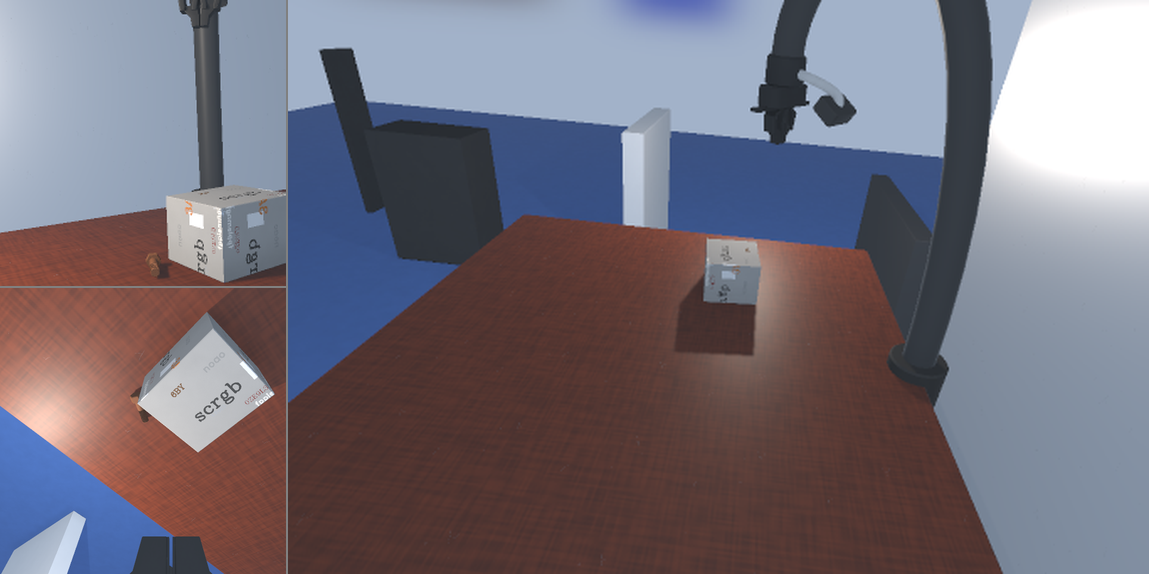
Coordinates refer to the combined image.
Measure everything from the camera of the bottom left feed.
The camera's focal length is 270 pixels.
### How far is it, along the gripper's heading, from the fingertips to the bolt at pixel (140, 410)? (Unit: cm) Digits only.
28.0

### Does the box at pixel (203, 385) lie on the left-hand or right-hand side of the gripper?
right

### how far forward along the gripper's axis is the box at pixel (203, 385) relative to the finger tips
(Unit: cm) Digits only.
21.1

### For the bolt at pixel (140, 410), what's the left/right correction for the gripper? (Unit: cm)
left: 4.1

